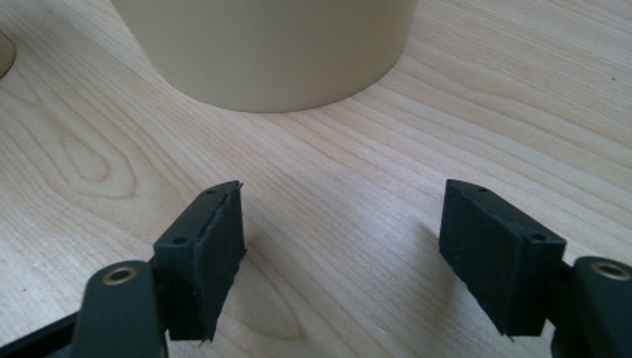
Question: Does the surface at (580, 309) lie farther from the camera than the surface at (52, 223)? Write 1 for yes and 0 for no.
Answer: 0

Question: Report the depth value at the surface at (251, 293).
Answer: 10 cm, roughly.

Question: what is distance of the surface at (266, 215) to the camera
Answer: I'd estimate 11 cm.

